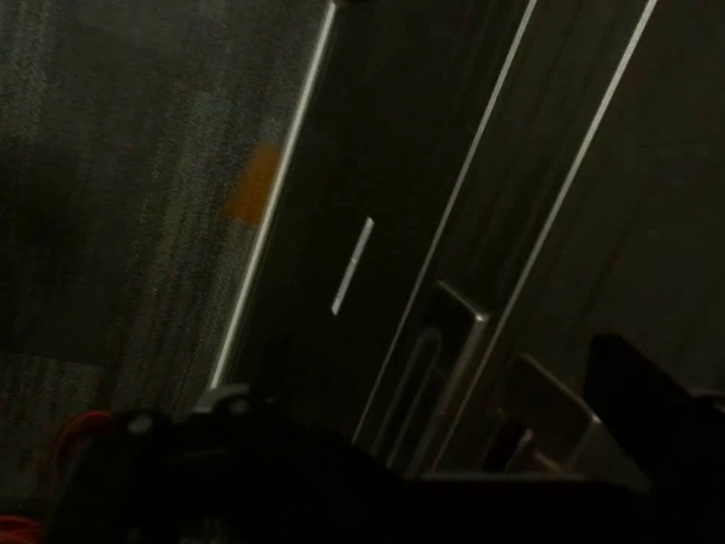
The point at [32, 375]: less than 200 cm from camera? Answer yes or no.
Yes.
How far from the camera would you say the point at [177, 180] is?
85.4 cm.
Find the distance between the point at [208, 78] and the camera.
81.9 cm.
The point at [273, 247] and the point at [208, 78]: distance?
29.8 cm.
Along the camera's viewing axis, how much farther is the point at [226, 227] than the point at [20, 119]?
14.7 cm.
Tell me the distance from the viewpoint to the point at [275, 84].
85.1 cm.
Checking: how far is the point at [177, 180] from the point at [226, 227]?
10.7 cm.
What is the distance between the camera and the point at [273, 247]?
71.8 cm.
